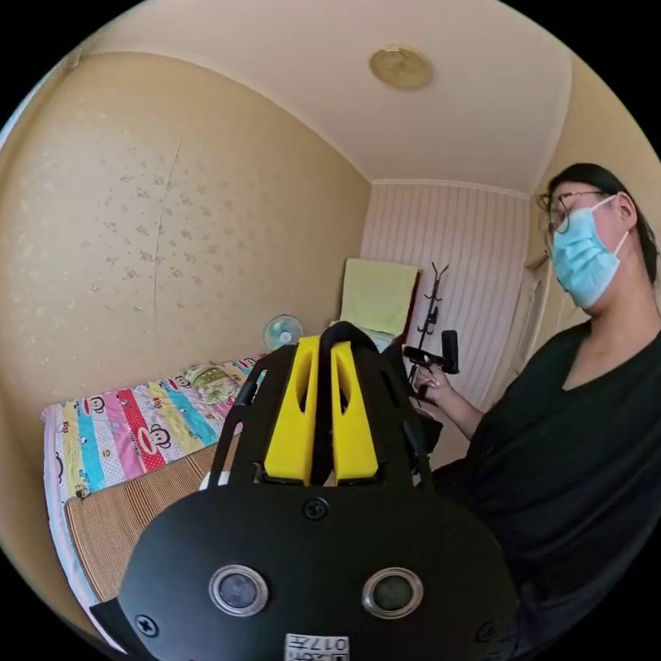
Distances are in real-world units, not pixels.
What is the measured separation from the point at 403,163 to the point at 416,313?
5.323 feet

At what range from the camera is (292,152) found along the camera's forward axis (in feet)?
4.18

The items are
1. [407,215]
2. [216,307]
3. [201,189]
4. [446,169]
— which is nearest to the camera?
[201,189]

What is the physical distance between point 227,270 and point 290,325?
1.835ft

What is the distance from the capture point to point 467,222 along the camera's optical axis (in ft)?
6.05

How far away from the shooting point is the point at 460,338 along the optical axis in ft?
6.39

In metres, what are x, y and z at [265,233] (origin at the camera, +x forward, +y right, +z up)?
(1.378, -0.450, 0.685)

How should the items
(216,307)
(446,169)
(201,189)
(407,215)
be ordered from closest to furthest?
(201,189), (216,307), (446,169), (407,215)

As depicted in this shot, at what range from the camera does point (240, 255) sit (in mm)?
1277

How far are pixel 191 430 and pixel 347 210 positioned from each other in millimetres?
2279

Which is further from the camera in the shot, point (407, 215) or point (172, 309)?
point (407, 215)

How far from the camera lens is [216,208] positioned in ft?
3.37

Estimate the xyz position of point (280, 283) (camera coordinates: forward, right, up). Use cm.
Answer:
(163.4, -39.3, 37.2)

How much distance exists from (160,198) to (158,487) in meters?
1.26

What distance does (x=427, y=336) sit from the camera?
2.09 metres

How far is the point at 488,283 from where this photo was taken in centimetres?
177.6

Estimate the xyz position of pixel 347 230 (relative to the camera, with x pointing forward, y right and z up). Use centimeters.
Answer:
(216.7, 18.0, 107.2)

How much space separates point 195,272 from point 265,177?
78.9 cm

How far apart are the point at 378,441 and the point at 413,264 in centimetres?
242.2

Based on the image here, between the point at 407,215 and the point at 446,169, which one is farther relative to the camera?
the point at 407,215

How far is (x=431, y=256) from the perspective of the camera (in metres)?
2.08

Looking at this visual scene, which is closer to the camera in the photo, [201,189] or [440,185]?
[201,189]

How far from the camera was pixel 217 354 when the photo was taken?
133.3cm
